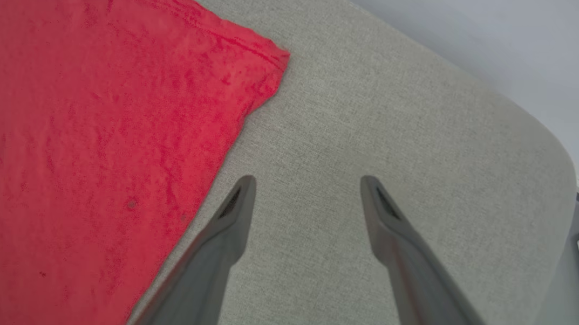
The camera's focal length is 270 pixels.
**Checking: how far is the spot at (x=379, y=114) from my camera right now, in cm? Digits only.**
23.9

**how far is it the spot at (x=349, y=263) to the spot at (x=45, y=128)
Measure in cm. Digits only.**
26.6

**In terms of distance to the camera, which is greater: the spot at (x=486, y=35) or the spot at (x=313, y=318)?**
spot at (x=486, y=35)

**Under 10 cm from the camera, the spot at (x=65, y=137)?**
no

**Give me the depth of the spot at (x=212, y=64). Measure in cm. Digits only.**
22.2

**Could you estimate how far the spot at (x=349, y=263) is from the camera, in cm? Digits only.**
22.4

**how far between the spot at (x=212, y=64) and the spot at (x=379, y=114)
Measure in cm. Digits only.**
15.2

